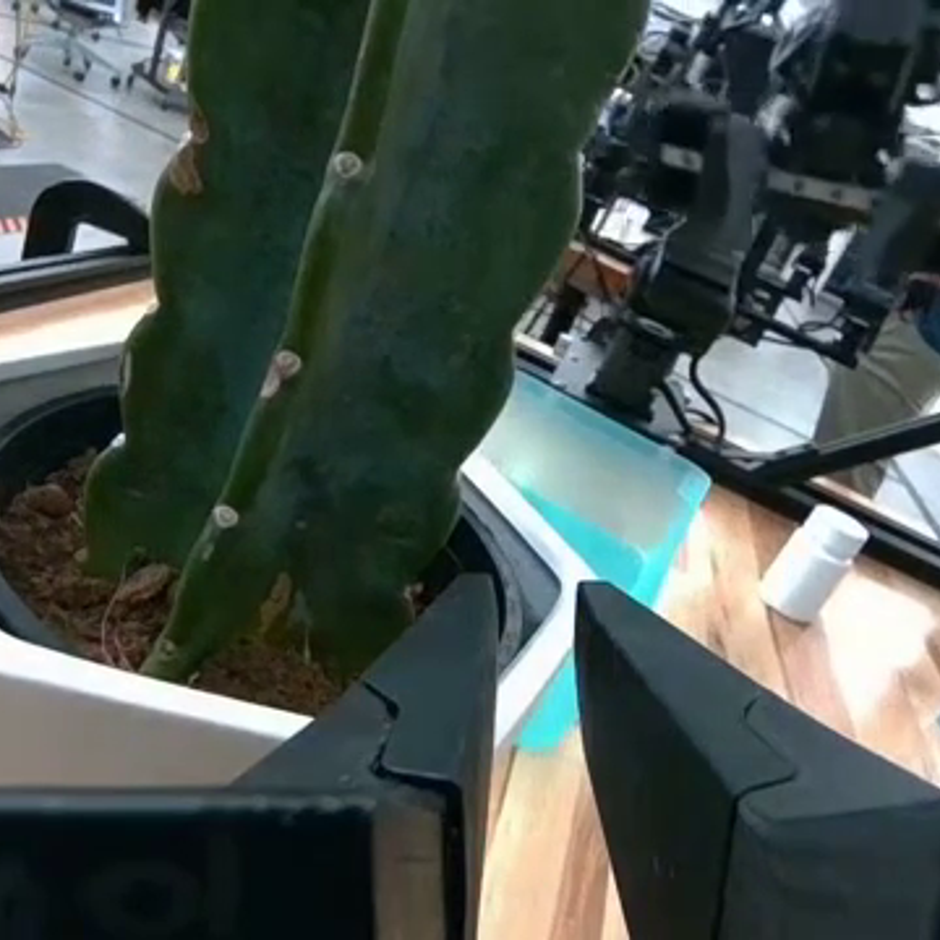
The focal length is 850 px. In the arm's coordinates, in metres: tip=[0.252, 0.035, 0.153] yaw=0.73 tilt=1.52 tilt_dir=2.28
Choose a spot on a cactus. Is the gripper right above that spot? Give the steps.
Cactus: pixel (439, 212)
Going straight down, the gripper lands: below the picture
Error right in the picture ≈ -0.031 m
Error up in the picture ≈ 0.048 m
Picture right, in the arm's axes = (cos(yaw), sin(yaw)) = (cos(0.73), sin(0.73)) = (0.745, 0.667)
Picture up, in the arm's axes = (-sin(yaw), cos(yaw)) = (-0.667, 0.745)
Move = error right * picture right + error up * picture up = -0.031 * (0.745, 0.667) + 0.048 * (-0.667, 0.745) = (-0.055, 0.015) m
Target = tip + move = (0.252, 0.035) + (-0.055, 0.015) = (0.197, 0.050) m
Distance to move = sqrt((-0.055)^2 + 0.015^2) = 0.057 m
Lined up (within 0.02 m)? 0.057 >= 0.02, so no
